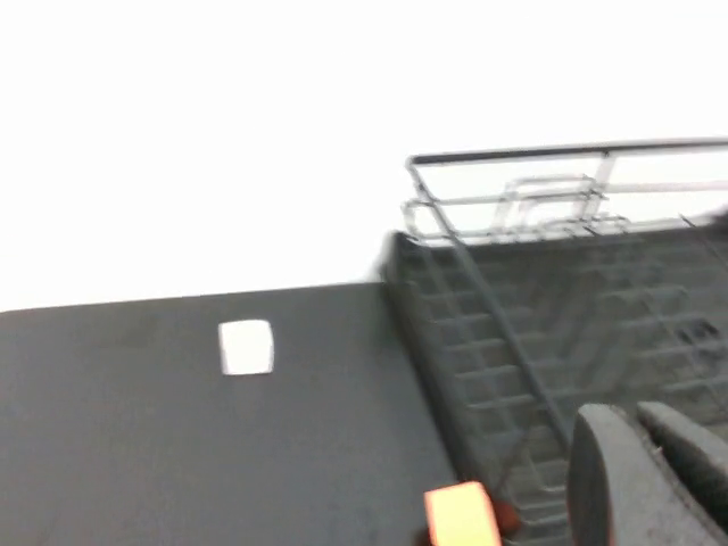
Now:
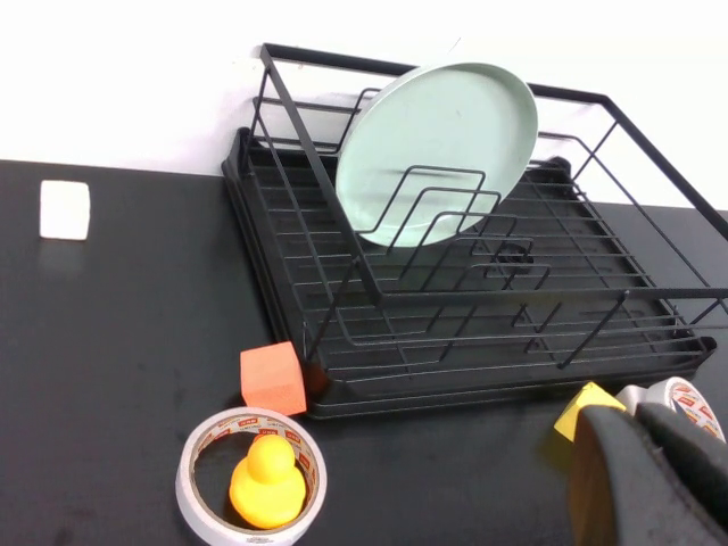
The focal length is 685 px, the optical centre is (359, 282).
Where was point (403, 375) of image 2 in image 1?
hidden
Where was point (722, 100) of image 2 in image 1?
out of view
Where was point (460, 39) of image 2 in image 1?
[608, 118]
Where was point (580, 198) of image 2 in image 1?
out of view
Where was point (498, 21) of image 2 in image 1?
[649, 93]
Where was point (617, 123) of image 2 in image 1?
out of view
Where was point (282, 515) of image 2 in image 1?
out of view
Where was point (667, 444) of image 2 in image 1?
on the gripper
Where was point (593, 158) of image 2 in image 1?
out of view
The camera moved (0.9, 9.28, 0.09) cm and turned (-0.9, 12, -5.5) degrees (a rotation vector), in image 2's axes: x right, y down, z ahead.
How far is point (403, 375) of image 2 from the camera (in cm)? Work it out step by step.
In image 1: hidden, so can't triangulate
Depth: about 54.1 cm
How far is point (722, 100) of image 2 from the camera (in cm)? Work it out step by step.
In image 1: out of view, so can't triangulate
Depth: about 89.3 cm
